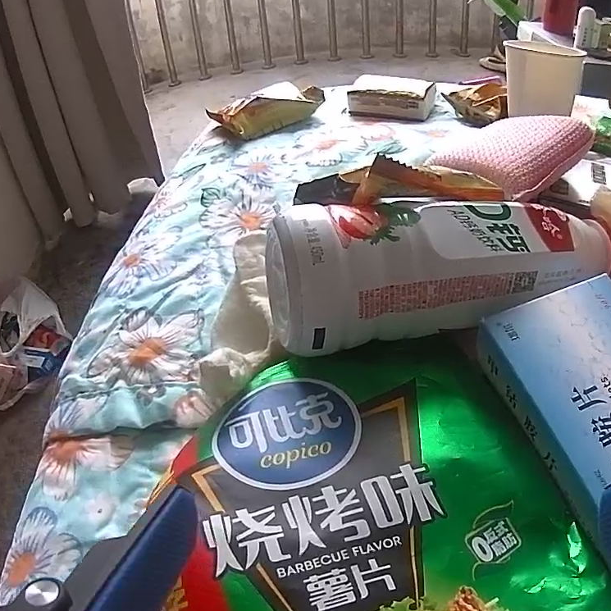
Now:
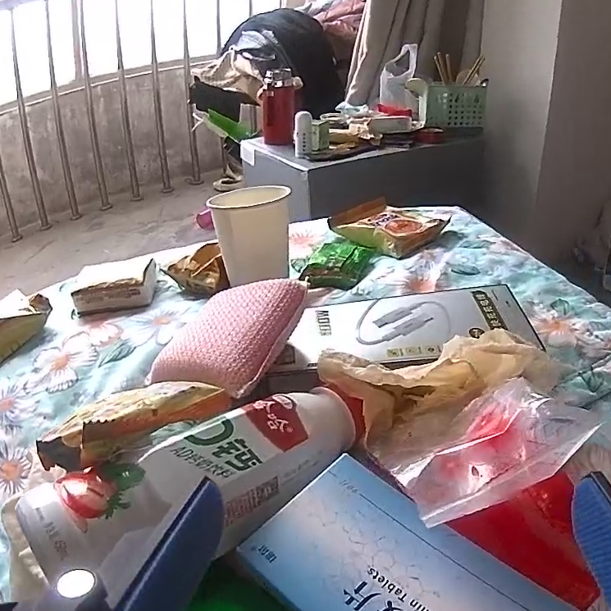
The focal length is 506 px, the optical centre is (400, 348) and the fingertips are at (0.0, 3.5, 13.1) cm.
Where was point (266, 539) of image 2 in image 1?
[513, 319]
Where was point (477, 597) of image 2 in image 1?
out of view
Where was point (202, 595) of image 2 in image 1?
[424, 358]
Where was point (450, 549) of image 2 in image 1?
out of view
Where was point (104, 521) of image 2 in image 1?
[368, 245]
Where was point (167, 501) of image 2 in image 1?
[435, 249]
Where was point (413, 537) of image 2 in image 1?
out of view
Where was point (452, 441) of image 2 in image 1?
out of view
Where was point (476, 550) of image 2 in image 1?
out of view
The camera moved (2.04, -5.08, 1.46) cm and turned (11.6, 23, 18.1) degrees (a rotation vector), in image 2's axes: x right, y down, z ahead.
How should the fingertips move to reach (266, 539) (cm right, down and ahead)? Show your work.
Match in image 1: (513, 319)
Lens distortion: too large to triangulate
Depth ≈ 19.8 cm
Right of the camera ≈ -5.7 cm
Down from the camera ≈ 8.1 cm
From the fingertips = (right, down, depth) - fingertips = (-5.7, 8.1, 19.8) - (0.0, 3.5, 13.1) = (-5.7, 4.6, 6.7) cm
If I closed now, would that point be between the fingertips? no
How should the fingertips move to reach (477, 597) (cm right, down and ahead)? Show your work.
Match in image 1: out of view, so can't triangulate
Depth ≈ 18.2 cm
Right of the camera ≈ 3.1 cm
Down from the camera ≈ 9.9 cm
From the fingertips = (right, down, depth) - fingertips = (3.1, 9.9, 18.2) - (0.0, 3.5, 13.1) = (3.1, 6.4, 5.1) cm
If I closed now, would that point be between the fingertips? no
